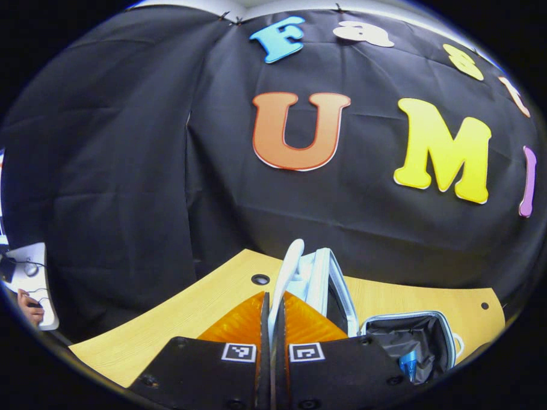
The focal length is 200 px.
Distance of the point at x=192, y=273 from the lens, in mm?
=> 779
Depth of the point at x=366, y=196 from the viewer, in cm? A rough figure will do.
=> 48
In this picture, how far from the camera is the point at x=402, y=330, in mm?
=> 274
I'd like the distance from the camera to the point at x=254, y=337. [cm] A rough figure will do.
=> 7
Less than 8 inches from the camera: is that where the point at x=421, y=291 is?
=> No.
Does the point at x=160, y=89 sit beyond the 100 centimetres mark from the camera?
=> No.
